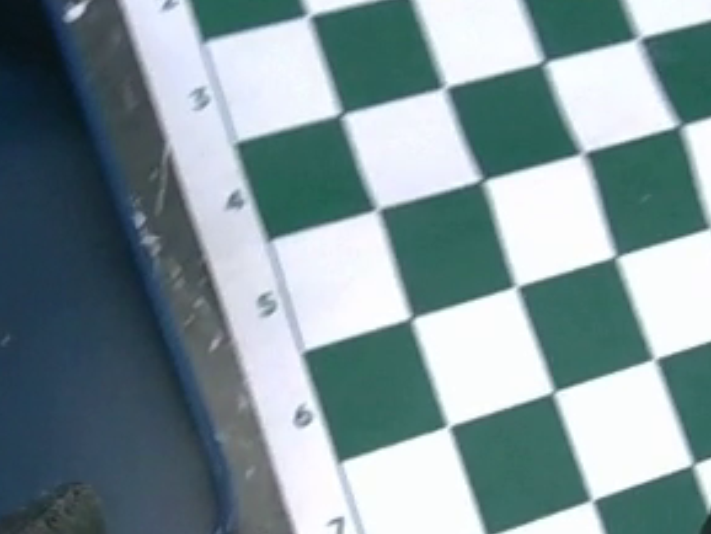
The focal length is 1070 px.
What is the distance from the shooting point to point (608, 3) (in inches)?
15.17

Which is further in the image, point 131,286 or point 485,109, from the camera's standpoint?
point 485,109

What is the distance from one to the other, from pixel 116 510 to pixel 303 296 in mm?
88

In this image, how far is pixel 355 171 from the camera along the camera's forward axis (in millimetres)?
358

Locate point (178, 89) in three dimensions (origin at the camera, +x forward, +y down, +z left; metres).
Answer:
(0.361, -0.057, 0.057)

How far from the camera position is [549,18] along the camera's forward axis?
38.1 centimetres

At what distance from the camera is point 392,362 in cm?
34.0

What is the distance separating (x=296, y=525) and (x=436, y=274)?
0.305 feet

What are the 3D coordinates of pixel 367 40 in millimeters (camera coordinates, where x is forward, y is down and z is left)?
(373, -76, -5)

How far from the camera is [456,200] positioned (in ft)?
1.174

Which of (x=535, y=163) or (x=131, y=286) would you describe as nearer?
(x=131, y=286)

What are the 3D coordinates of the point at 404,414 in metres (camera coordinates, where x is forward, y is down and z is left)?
(0.336, 0.047, -0.016)

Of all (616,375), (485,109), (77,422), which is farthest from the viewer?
(485,109)

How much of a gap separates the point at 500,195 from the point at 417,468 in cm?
9.6

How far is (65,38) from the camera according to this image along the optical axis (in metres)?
0.301

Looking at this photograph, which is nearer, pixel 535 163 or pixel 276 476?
pixel 276 476

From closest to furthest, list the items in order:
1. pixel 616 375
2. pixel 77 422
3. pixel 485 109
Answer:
pixel 77 422 < pixel 616 375 < pixel 485 109

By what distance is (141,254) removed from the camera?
11.22 inches

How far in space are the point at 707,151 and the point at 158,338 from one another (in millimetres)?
198

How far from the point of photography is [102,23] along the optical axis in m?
0.366

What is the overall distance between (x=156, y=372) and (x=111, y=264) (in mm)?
37

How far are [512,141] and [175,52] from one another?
116 millimetres

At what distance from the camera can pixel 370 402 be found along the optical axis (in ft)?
1.103
